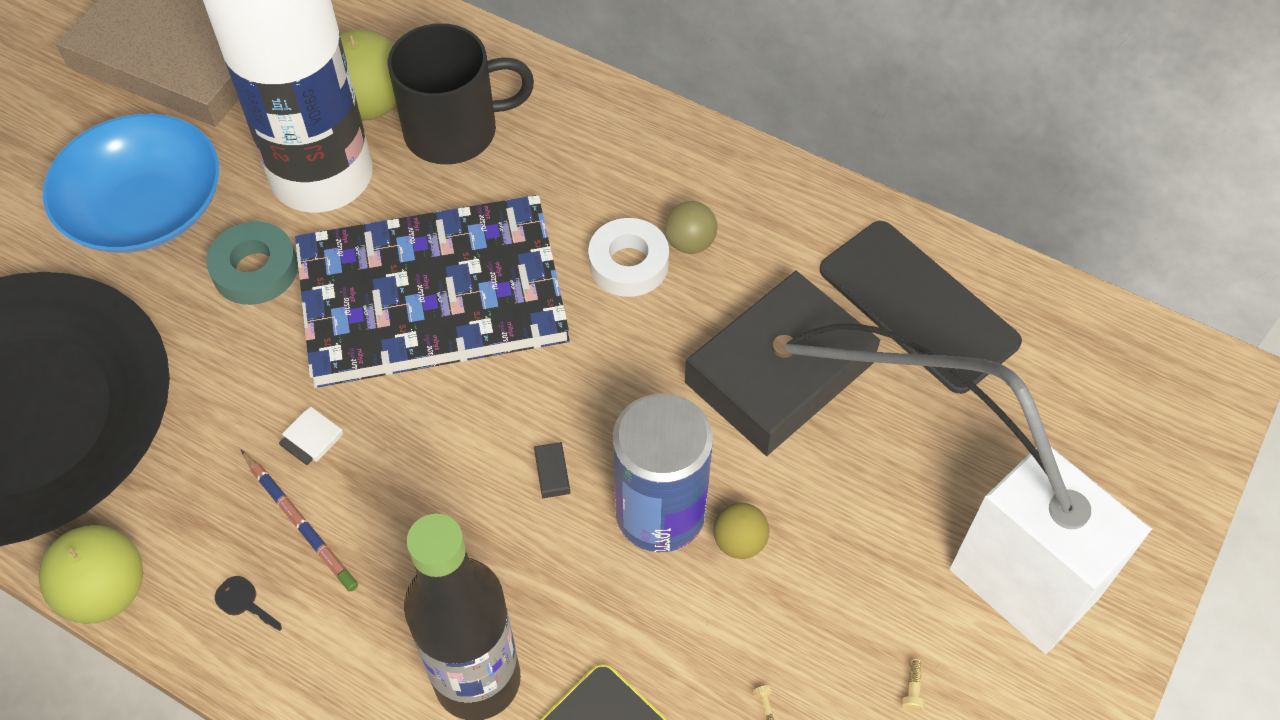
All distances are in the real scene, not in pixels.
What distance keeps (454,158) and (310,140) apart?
0.138 m

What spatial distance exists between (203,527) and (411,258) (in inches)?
10.44

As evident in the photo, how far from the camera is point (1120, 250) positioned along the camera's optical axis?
1.413m

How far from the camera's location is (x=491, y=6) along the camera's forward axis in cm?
165.2

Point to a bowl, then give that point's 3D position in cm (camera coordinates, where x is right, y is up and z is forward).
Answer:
(131,183), at (-42.9, 14.9, 116.7)

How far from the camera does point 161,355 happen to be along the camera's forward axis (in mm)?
1056

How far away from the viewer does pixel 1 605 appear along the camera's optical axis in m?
1.699

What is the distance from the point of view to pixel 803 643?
3.150 ft

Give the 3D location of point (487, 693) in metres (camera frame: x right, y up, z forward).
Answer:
(-0.098, -0.215, 0.892)

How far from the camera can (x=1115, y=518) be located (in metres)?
0.875

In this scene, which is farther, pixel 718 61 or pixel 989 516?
pixel 718 61

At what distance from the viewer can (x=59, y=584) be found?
0.922m

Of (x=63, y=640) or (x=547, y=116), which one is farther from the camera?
(x=63, y=640)

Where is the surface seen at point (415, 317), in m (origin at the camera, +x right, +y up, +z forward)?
(-0.176, 0.033, 1.081)

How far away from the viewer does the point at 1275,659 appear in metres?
1.664

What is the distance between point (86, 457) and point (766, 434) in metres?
0.505

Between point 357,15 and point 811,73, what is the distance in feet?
1.558

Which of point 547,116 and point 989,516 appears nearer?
point 989,516
